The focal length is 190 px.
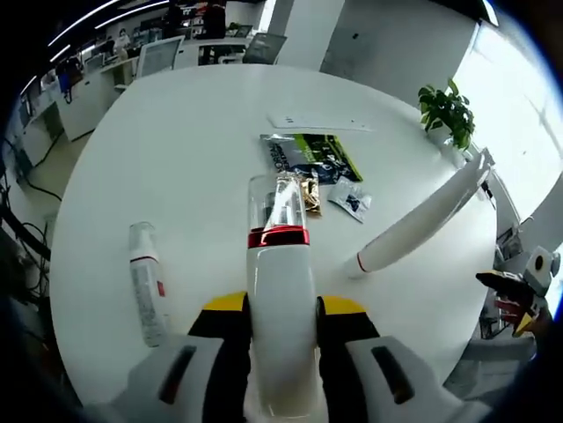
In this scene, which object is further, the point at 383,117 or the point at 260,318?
the point at 383,117

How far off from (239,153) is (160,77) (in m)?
0.633

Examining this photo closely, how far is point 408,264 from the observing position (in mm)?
223

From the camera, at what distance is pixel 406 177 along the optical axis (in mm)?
353

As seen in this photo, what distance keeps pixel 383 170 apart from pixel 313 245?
0.800 ft

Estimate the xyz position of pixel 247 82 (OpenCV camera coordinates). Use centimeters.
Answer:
(-11.6, -40.0, 46.6)

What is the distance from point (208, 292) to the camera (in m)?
0.157

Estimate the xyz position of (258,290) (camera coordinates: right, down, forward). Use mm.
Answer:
(-14, 42, 92)

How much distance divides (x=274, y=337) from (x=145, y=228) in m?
0.161

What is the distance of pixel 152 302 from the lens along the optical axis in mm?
113

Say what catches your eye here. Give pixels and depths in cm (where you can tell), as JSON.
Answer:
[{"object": "slim white spray bottle", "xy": [145, 284], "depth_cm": 11.9}, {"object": "long white tube", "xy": [413, 226], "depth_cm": 11.0}, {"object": "gold sachet", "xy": [310, 192], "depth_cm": 24.9}, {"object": "potted plant", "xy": [444, 110]}, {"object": "round white table", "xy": [176, 149], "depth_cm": 25.0}, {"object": "small clear sachet", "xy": [349, 203]}]

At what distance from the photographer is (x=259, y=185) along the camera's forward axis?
120mm

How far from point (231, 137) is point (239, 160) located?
0.062 meters

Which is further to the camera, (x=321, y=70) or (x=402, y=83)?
(x=321, y=70)

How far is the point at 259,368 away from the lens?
0.257 ft

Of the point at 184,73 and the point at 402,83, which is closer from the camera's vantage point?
the point at 184,73

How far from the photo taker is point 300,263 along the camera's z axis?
97 millimetres

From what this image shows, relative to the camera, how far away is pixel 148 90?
377 millimetres
